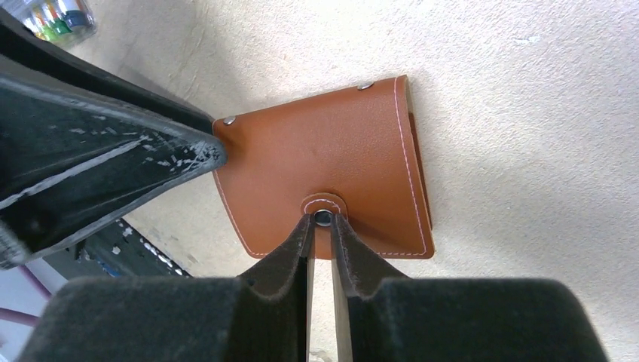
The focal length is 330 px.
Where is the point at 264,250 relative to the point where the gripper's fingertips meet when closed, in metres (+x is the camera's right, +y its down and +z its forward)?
(-0.032, 0.020, 0.031)

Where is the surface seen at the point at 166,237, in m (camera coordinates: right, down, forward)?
(-0.119, 0.038, 0.242)

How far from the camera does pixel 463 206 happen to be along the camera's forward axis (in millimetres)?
144

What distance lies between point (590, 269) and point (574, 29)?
9.4cm

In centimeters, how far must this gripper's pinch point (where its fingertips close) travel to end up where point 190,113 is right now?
8.6

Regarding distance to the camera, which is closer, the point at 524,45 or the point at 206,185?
the point at 524,45

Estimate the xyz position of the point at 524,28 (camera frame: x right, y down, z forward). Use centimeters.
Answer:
(6.8, -5.4, 11.0)

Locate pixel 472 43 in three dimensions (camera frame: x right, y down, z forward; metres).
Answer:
(0.053, -0.052, 0.118)

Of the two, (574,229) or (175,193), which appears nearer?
(574,229)

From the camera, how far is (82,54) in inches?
7.86

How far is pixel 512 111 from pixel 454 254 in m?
0.069

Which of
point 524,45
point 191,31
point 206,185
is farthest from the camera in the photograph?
point 206,185

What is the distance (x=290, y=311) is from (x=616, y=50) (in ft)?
0.418

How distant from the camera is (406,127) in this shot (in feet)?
0.415

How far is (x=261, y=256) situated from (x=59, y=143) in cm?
10.6

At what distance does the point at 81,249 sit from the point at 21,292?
0.499 feet

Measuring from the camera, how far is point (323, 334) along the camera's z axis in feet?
0.705

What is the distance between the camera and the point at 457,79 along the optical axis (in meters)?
0.125

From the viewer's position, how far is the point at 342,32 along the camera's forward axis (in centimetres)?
13.5

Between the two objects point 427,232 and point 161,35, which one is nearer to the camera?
point 427,232

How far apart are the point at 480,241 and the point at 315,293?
10.3cm

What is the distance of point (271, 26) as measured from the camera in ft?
0.477

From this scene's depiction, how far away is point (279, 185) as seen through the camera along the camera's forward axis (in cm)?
16.0

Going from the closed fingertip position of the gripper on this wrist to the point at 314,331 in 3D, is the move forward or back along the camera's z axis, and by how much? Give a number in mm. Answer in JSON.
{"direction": "forward", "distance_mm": 67}

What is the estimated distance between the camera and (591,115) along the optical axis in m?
0.113

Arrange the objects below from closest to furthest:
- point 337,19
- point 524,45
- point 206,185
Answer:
point 524,45, point 337,19, point 206,185

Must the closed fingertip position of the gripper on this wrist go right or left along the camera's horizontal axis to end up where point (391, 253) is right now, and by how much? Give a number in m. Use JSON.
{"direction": "right", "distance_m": 0.032}
